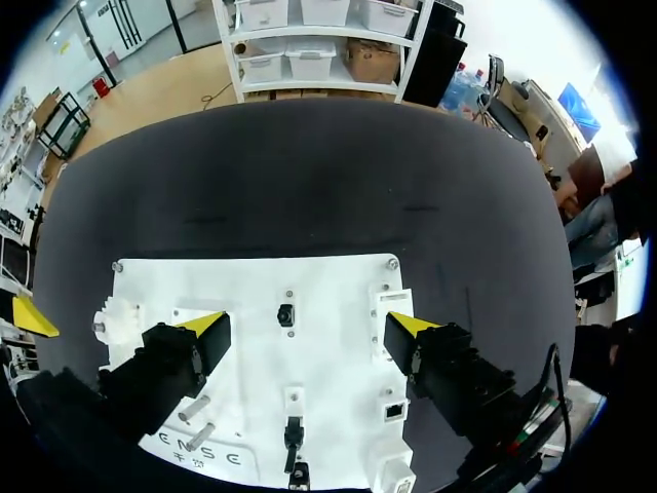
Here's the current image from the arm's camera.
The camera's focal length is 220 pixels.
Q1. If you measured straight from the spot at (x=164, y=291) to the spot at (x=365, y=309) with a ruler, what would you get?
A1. approximately 7.1 in

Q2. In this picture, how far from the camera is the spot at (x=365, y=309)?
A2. approximately 6.4 in

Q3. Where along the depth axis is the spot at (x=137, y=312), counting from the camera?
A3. approximately 5.7 in

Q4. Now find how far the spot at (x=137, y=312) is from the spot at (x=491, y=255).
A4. approximately 14.6 in

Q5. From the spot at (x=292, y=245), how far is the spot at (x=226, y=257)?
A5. approximately 2.3 in

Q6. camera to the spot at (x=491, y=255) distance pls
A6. approximately 7.3 in

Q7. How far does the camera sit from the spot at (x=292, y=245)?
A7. approximately 7.2 in

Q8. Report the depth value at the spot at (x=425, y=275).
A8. approximately 7.0 in

